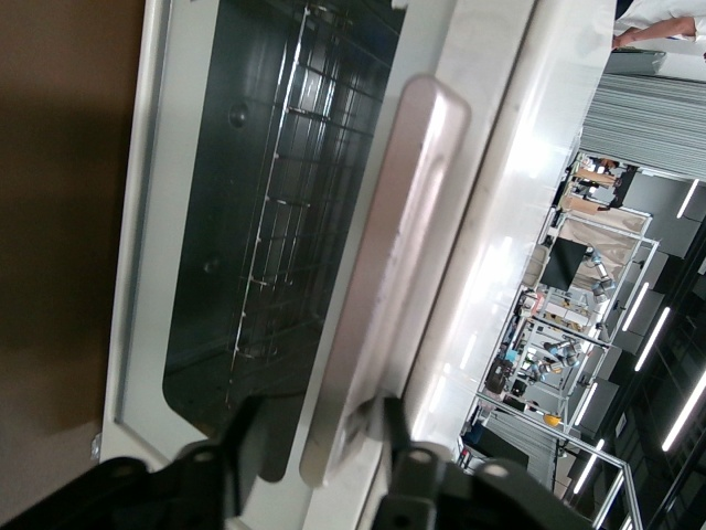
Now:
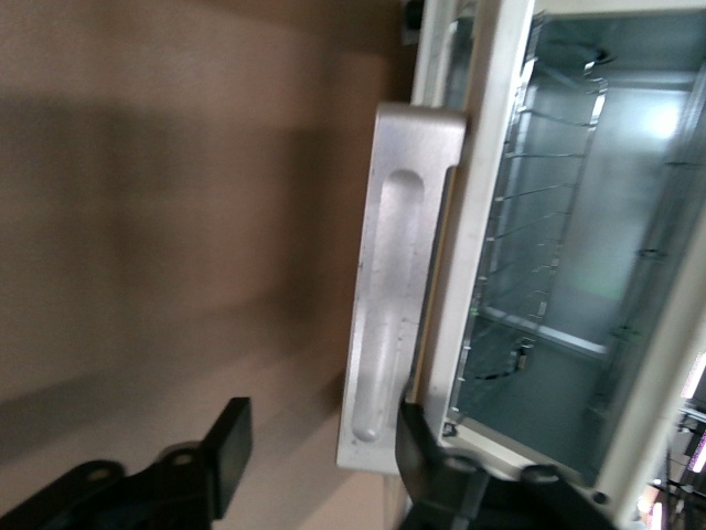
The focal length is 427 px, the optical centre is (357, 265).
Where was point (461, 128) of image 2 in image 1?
moved
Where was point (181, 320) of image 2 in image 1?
out of view
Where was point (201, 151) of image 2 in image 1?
out of view
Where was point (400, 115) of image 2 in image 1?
moved
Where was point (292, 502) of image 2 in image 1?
out of view
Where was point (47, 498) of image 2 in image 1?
on the gripper
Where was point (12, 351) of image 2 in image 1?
out of view
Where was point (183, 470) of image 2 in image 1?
on the gripper
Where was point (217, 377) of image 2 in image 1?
out of view
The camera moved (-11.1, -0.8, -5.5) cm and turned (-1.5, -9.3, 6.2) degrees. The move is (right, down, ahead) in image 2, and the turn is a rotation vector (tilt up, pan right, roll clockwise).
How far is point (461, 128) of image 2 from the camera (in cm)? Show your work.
In image 1: it moved, so can't triangulate
Estimated depth ≈ 14.1 cm
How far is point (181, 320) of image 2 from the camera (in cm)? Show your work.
In image 1: out of view, so can't triangulate
Estimated depth ≈ 20.5 cm
